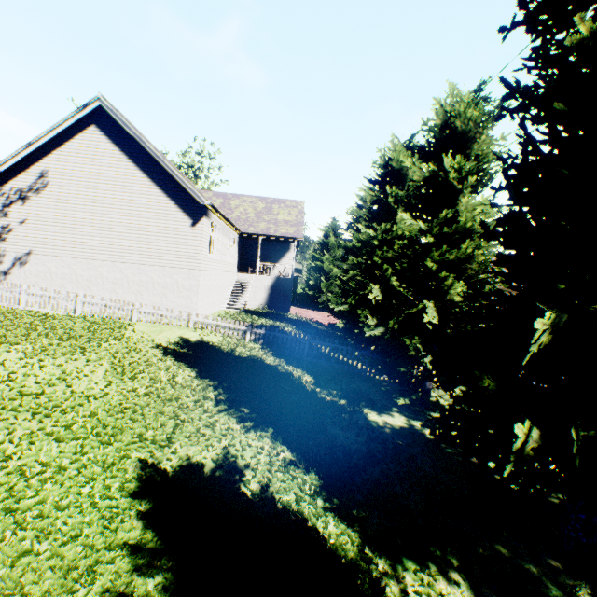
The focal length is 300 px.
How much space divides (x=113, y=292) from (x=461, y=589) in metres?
16.9

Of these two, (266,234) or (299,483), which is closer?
(299,483)

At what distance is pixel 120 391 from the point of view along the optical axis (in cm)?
682

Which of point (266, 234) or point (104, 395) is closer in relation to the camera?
point (104, 395)

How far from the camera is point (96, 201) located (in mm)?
15031

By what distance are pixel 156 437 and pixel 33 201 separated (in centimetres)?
1603

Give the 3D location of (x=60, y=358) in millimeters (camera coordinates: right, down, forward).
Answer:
(-6366, 1607, 7973)

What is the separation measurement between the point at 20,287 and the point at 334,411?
15.2m

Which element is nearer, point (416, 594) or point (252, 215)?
point (416, 594)

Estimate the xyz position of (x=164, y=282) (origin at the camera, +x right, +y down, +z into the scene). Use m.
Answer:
(-6.92, -0.84, 15.43)

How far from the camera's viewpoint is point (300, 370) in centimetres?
1156

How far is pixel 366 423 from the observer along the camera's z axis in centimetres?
873

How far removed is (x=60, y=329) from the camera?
10.5m

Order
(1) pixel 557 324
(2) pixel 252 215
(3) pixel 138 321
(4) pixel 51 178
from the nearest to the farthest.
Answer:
(1) pixel 557 324, (3) pixel 138 321, (4) pixel 51 178, (2) pixel 252 215

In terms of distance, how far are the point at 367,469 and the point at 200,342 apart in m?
7.97

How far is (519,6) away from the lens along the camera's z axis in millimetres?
4840

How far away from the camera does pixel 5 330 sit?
9703 millimetres

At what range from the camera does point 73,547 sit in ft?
10.9

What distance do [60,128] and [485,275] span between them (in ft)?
64.0

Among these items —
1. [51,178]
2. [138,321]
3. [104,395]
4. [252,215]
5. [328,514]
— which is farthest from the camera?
[252,215]

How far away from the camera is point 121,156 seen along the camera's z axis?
14.9 m

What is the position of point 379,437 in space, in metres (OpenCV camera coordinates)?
(2.15, 3.69, 7.94)

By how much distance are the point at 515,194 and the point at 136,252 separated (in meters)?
15.7
